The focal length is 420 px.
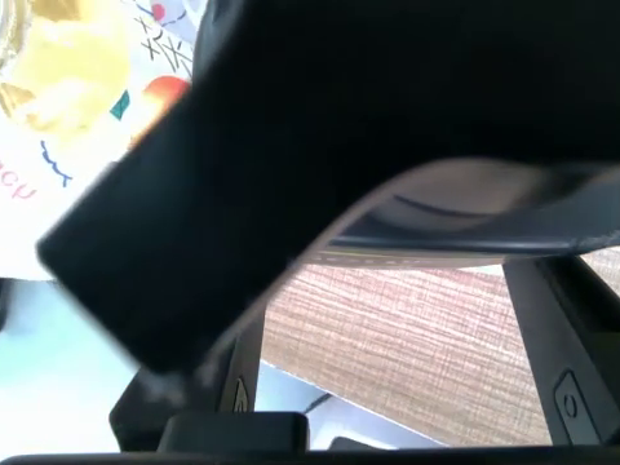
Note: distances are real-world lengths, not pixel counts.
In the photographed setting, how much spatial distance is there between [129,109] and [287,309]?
135 millimetres

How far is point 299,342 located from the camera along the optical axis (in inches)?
9.79

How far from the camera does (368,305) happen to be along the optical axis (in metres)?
0.232

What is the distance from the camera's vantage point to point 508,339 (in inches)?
7.75

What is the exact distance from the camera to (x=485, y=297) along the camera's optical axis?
0.204 meters

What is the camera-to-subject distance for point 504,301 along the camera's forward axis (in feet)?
0.656

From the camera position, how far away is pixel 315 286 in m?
0.249

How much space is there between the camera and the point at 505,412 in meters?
0.192

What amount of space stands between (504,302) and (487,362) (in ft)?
0.099

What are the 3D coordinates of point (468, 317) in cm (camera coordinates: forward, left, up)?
(20.7, -8.0, -4.2)

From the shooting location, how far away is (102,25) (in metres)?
0.187

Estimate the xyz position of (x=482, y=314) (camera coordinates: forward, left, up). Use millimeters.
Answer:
(204, -86, -41)

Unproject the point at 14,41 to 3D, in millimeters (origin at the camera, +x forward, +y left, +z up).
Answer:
(168, 110, 72)

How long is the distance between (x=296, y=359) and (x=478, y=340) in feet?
0.339

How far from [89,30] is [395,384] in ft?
0.708

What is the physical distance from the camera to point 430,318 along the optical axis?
215 millimetres
